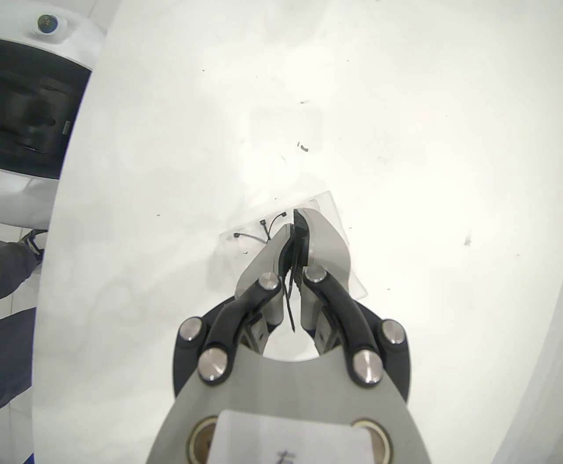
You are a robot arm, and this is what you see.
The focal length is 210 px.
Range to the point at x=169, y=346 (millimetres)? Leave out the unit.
175
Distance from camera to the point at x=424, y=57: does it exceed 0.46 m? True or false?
false
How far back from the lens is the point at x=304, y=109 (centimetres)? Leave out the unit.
18.1
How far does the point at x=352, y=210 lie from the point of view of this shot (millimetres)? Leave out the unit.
189
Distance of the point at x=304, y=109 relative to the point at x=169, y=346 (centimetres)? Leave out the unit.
23.6
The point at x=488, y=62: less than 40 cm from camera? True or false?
true
